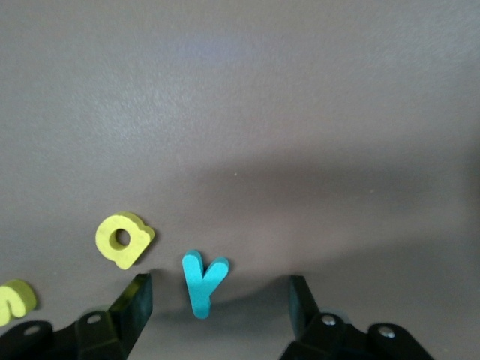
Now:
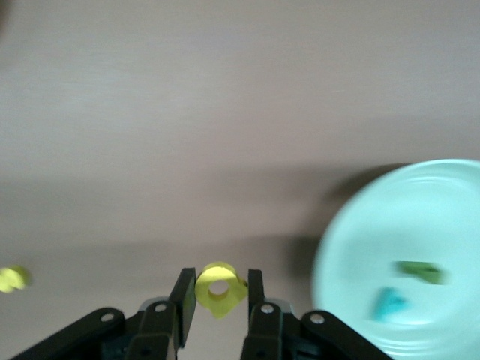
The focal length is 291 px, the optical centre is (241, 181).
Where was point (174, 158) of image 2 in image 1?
[247, 42]
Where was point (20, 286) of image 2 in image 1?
[25, 311]
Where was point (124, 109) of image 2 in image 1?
out of view
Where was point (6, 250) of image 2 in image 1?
out of view
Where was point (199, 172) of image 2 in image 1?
[294, 58]
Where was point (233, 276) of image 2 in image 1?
moved
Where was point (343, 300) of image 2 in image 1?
out of view
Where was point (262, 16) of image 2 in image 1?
out of view
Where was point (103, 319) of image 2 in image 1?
on the gripper
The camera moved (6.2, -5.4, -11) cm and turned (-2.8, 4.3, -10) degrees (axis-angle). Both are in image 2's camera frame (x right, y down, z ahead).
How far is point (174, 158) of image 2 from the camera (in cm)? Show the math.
In image 1: (247, 42)
Lens distortion: small
Without the rotation = (247, 42) rotated by (2.8, -4.3, 10) degrees = (251, 26)
Disparity in y = 26 - 158 = -132 px
Pixels from centre = 26 - 181 = -155 px
Depth = (focal length * move down - pixels from centre * move ahead) / disparity = (291 * (-5.4) - (-155) * (-11)) / (-132) = (-1571.4 - 1705) / (-132) = -3276.4 / (-132) = 24.8 cm
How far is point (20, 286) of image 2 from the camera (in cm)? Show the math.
In image 1: (25, 311)
Lens distortion: small
Without the rotation = (25, 311) rotated by (2.8, -4.3, 10) degrees = (-26, 259)
Disparity in x = -26 - 20 = -46 px
Pixels from centre = -26 - 241 = -267 px
Depth = (focal length * move right - pixels from centre * move ahead) / disparity = (291 * 6.2 - (-267) * (-11)) / (-46) = (1804.2 - 2937) / (-46) = -1132.8 / (-46) = 24.6 cm
